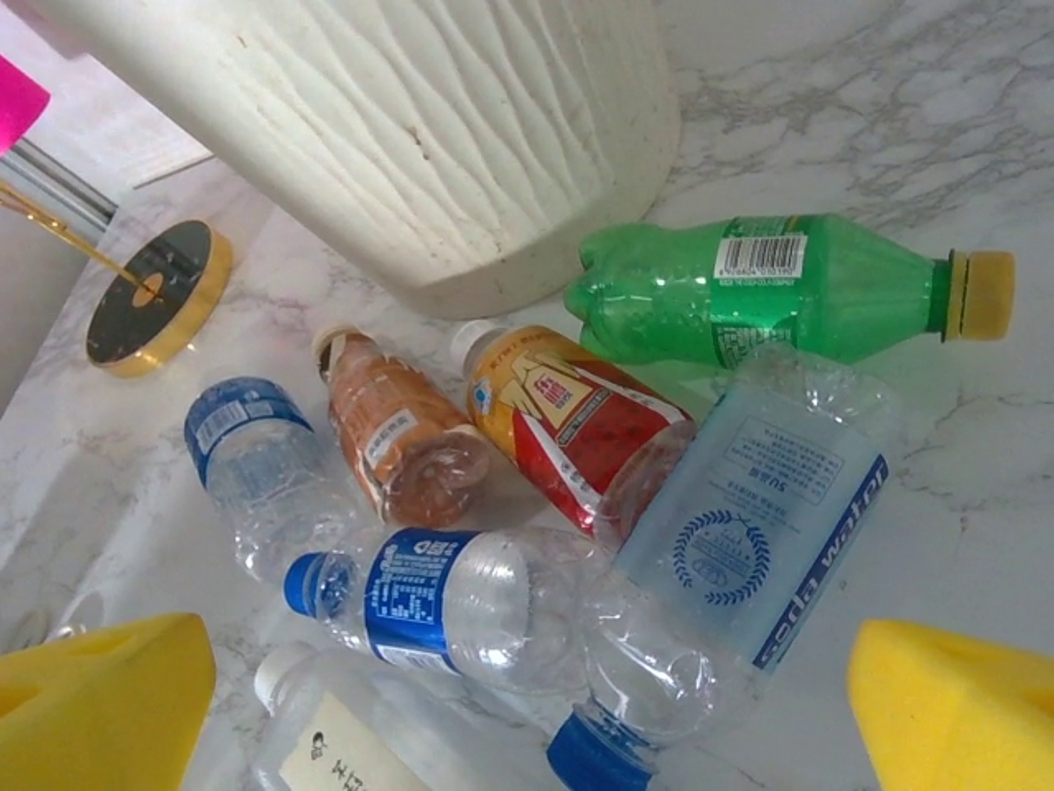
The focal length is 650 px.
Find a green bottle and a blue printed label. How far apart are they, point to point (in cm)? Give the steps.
Green bottle: pixel (697, 295), depth: about 24.5 cm
Blue printed label: pixel (415, 561), depth: about 24.9 cm
Offset across the image: about 14.7 cm
Depth offset = 24.9 - 24.5 = 0.4 cm
Total distance = sqrt(offset across the image^2 + depth offset^2) = sqrt(14.7^2 + 0.4^2) = 14.7 cm
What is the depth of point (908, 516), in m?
0.23
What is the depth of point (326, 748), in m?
0.23
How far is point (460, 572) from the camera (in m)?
0.23
